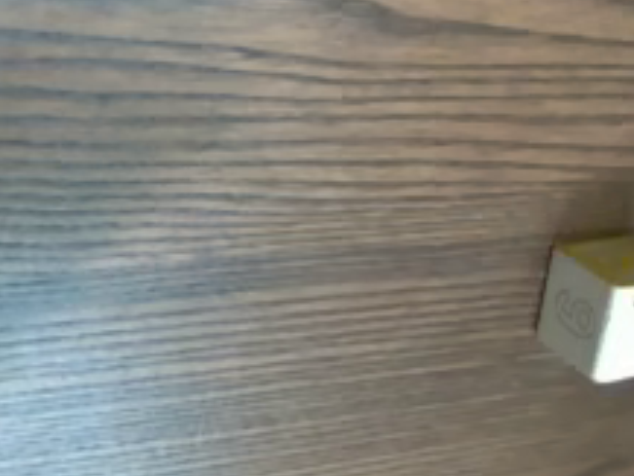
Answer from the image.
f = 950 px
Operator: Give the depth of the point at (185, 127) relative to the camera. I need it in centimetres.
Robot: ~22.0 cm
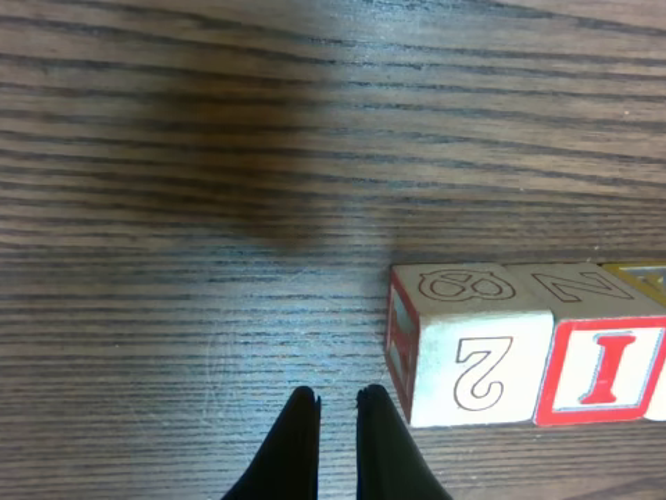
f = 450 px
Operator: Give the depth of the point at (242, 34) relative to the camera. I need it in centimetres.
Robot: ~9.7 cm
